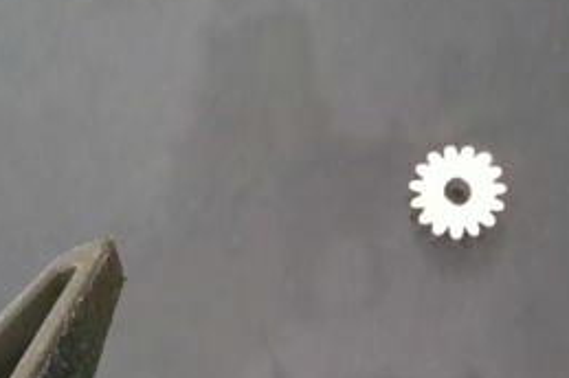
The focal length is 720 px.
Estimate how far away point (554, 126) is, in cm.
41.5
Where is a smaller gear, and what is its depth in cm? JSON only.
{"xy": [458, 185], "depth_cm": 40.0}
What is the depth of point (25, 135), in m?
0.41
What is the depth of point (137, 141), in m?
0.41
